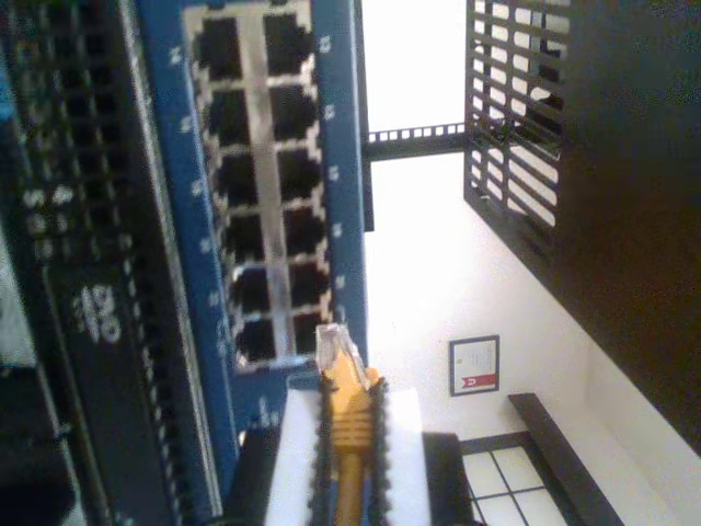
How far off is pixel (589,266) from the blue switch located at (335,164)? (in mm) 267mm
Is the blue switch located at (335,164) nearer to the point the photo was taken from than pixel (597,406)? Yes
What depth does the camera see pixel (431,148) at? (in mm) 918mm
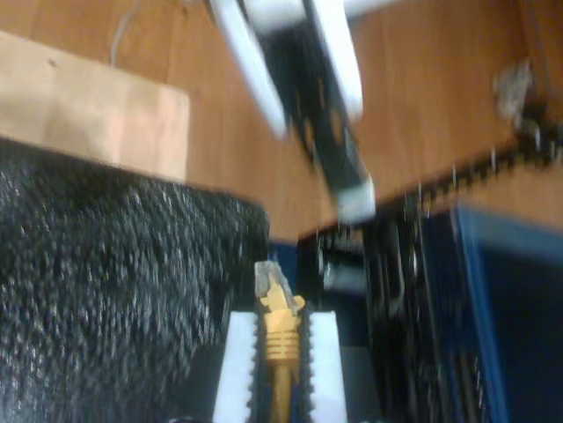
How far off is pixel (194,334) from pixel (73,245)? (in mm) 150mm
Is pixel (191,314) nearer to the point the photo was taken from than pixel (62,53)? Yes
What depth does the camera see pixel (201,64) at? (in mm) 1899mm
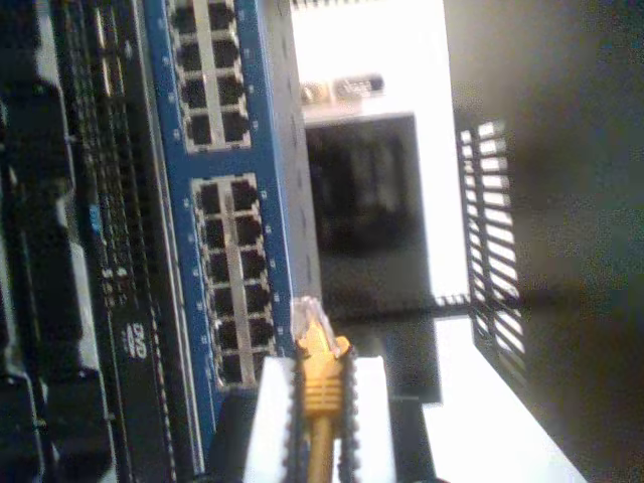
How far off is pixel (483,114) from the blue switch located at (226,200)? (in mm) 322mm
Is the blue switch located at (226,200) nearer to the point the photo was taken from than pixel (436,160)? Yes
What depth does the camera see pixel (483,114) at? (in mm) 506mm
